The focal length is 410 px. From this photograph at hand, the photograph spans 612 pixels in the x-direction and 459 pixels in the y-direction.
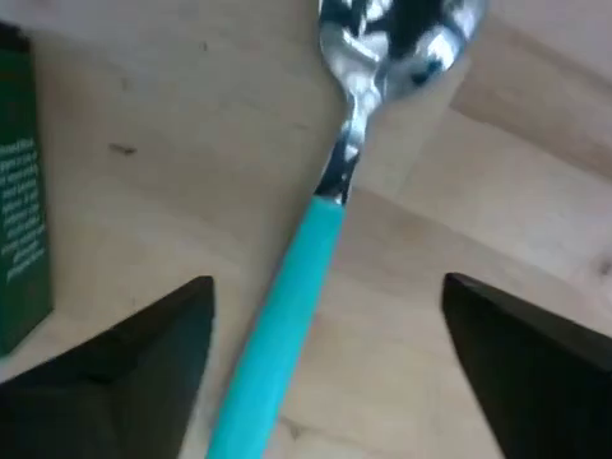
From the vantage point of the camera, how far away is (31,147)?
4.19 inches

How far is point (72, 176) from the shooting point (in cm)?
11.8

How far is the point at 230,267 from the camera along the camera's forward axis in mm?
130

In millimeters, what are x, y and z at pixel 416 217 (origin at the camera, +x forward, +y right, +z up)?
(126, 33, 4)

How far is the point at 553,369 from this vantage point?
0.074 m

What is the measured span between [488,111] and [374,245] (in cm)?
5.0

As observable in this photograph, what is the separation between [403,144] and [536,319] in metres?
0.058

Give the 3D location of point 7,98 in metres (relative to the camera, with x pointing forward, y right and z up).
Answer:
(0.096, -0.071, 0.031)

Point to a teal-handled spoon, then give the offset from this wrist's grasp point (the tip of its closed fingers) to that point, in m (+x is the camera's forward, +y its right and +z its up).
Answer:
(314, 242), offset (0.005, -0.007, 0.014)

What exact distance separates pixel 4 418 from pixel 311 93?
0.316 feet

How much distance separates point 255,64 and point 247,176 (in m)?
0.030

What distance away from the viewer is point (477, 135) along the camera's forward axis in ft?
0.386

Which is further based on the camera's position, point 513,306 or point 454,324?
point 454,324

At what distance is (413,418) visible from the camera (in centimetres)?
15.4

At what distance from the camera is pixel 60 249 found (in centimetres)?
12.5

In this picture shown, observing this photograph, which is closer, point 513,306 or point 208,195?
point 513,306

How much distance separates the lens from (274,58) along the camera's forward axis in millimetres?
109

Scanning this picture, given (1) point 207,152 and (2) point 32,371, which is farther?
(1) point 207,152
